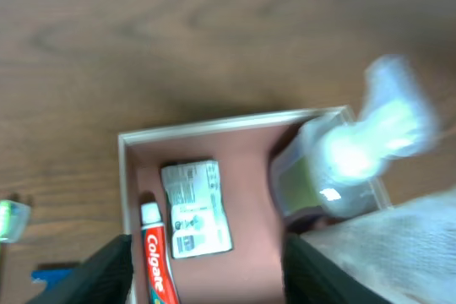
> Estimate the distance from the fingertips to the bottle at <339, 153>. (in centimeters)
approx 13.1 centimeters
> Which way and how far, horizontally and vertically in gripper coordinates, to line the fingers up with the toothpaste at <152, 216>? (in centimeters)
Left by 4.5 centimeters, down by 9.1 centimeters
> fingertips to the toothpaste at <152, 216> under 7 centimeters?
No
